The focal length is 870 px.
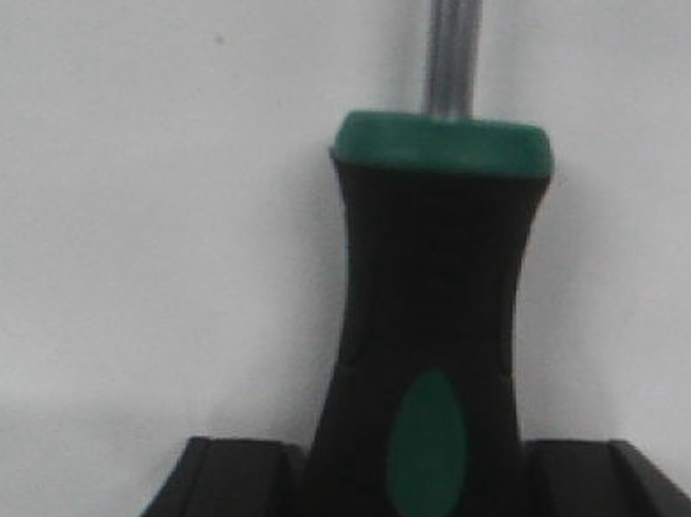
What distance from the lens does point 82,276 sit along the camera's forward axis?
13.0 centimetres

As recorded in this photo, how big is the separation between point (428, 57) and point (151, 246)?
48mm

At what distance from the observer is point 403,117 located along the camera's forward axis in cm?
10.2

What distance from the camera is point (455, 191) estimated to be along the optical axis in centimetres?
9.9

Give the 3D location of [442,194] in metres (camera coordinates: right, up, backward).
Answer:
(0.011, 0.007, -0.100)

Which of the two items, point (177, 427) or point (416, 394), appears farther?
point (177, 427)

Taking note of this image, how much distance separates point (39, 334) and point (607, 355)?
8.4cm

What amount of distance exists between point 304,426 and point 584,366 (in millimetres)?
43

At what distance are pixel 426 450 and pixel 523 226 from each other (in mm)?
29

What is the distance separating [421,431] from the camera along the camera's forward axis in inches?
3.86

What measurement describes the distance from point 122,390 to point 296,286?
3.1cm

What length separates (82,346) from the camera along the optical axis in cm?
13.3

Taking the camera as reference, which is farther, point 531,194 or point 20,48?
point 20,48

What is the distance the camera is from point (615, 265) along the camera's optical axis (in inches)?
4.90

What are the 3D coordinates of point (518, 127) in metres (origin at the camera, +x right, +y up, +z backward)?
(0.021, 0.016, -0.104)

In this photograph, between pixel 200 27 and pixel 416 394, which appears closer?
pixel 416 394

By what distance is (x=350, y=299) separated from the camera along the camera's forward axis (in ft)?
0.355

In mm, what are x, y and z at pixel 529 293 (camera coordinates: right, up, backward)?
(27, -5, -126)

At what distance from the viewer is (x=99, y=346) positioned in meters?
0.133

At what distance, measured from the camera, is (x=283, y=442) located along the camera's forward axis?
129 mm
